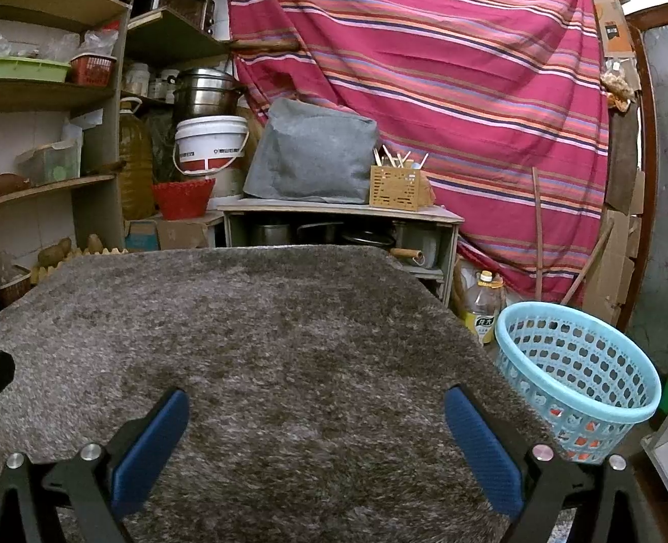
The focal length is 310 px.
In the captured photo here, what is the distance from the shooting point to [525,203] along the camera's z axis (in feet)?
4.068

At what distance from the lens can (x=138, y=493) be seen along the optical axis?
0.184 feet

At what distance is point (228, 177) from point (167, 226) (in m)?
0.364

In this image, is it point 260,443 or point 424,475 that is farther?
point 260,443

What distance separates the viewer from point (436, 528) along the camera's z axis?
0.121 metres

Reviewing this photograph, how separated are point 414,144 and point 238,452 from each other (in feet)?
4.197

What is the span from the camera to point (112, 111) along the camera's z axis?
2.436 ft

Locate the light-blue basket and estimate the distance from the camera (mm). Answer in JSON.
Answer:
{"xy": [579, 368], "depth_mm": 364}

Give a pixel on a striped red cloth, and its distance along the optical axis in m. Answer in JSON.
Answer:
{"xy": [442, 88], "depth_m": 1.123}

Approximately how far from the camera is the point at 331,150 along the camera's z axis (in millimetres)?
969

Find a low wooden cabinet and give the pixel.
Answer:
(340,215)

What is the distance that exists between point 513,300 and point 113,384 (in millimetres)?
1592

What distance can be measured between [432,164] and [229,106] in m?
0.873

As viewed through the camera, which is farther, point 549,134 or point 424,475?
point 549,134

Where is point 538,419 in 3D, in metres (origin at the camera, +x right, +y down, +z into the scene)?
(0.170, 0.115, 0.194)

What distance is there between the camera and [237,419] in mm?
199

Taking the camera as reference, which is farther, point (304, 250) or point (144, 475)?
point (304, 250)

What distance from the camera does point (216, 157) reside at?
3.553ft

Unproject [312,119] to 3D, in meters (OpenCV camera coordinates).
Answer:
(-0.067, -0.518, 0.974)

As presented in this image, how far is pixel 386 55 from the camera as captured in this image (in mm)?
1095
